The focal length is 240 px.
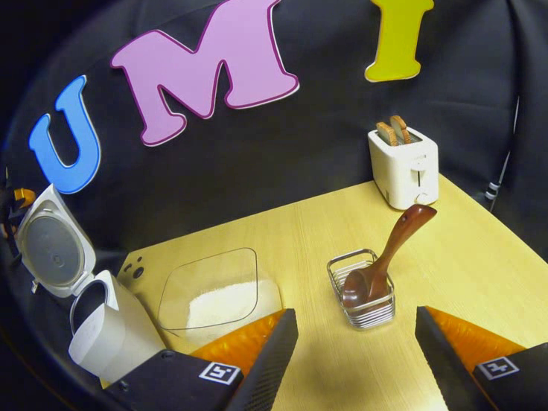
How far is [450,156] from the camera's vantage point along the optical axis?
22.02 inches

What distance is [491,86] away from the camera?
0.379 meters

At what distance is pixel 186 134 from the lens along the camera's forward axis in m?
0.489

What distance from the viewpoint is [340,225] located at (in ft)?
1.790

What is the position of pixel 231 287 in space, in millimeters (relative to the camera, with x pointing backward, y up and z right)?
(-473, -187, -98)

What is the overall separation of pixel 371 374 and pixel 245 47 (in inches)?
25.29

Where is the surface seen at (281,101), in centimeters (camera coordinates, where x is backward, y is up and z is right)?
(-47.9, 25.2, 0.1)

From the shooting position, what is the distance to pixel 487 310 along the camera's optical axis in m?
0.217

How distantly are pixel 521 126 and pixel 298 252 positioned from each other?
2.394 feet

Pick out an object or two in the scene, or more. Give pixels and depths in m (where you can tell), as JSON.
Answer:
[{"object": "wooden table", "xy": [502, 287], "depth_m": 0.230}, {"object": "wire chopstick holder", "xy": [383, 310]}, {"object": "white rice cooker", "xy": [107, 332]}, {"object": "white toaster", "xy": [406, 164], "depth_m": 0.427}, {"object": "dark wooden spoon", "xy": [405, 225], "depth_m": 0.220}]

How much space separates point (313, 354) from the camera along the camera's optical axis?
292mm

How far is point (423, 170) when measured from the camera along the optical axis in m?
0.425

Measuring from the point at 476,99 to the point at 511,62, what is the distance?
20.5 cm

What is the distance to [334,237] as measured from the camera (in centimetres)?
52.1

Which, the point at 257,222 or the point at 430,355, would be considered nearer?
the point at 430,355

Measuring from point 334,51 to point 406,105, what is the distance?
0.260 meters

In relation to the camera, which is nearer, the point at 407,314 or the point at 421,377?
the point at 421,377

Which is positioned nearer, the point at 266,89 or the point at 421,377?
the point at 421,377
